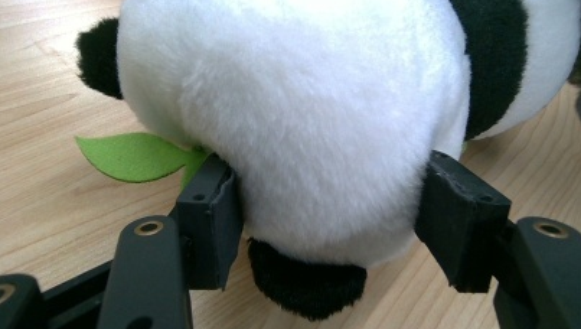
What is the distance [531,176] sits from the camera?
0.221 meters

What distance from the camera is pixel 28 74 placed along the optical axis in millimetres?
170

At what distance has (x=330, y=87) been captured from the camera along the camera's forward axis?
9.1cm

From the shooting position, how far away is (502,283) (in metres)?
0.068

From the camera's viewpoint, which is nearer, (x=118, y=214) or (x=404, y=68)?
(x=404, y=68)

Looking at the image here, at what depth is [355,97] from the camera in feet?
0.300

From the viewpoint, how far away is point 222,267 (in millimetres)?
78

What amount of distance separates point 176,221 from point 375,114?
2.45 inches

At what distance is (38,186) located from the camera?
138mm

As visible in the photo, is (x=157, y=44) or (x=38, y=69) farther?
(x=38, y=69)

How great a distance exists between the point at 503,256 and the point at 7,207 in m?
0.176

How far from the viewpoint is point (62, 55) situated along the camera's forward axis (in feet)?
0.602

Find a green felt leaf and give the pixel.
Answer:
(131,156)

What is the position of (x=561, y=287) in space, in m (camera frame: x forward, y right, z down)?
(0.050, 0.045, 0.020)

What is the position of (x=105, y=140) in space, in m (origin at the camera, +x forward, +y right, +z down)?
(0.157, -0.092, -0.012)
